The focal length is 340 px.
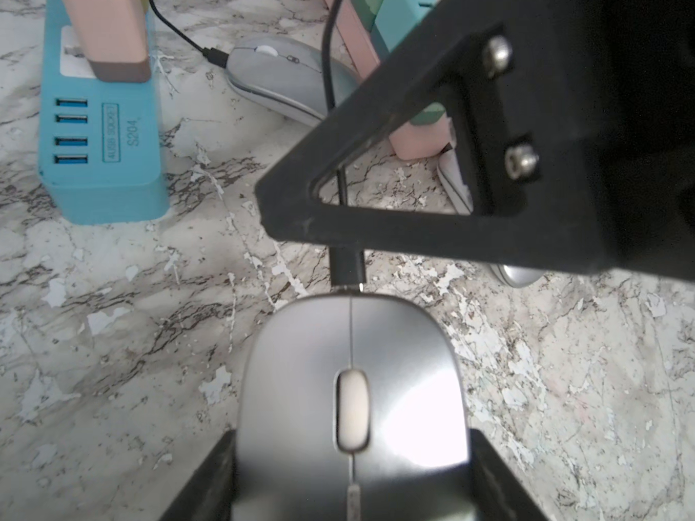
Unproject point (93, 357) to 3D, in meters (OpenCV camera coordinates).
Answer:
(-0.116, 0.041, 0.156)

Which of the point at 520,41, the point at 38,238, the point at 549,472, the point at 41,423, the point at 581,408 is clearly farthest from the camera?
the point at 581,408

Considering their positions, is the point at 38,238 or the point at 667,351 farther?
the point at 667,351

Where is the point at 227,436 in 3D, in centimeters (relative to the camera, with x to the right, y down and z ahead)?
(-3.0, 4.1, 8.8)

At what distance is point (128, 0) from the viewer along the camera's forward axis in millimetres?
144

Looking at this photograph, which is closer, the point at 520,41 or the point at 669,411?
the point at 520,41

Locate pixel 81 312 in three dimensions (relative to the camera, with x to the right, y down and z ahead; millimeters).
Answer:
(-125, 23, 161)

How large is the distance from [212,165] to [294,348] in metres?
0.163

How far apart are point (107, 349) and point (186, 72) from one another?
169 millimetres

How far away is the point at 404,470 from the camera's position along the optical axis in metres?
0.077

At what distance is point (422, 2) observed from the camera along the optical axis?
0.727ft

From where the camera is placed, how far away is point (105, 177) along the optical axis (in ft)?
0.512

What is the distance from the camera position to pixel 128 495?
14.4 centimetres

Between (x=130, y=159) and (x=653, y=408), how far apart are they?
1.223 ft

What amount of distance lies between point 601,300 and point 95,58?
0.368 m

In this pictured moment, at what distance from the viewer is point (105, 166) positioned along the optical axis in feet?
0.518

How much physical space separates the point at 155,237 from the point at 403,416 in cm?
16.2

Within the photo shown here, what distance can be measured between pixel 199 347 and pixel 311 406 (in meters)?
0.115

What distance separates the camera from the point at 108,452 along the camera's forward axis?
14.7 cm

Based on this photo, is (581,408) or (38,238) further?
(581,408)

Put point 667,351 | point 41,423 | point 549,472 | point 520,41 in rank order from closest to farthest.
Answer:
point 520,41 < point 41,423 < point 549,472 < point 667,351

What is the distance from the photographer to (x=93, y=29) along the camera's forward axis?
0.490 feet

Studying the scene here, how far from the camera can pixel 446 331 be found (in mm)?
223
